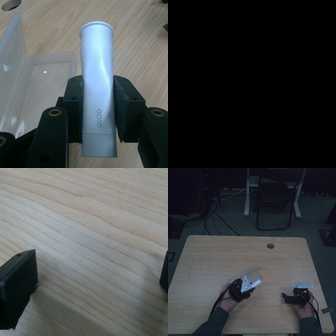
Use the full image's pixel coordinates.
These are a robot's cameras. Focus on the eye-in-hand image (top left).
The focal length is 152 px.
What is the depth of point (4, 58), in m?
0.135
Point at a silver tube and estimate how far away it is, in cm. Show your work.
Location: (97, 87)
Opposite edges: (97, 21), (99, 156)
Size in pixels = sqrt((99 - 97)**2 + (156 - 21)**2) = 135 px
True size ~ 8.3 cm
Distance from the camera = focal length * true size / size in pixels = 152 * 8.3 / 135 = 9.3 cm
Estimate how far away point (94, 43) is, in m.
0.098
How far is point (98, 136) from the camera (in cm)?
8.1
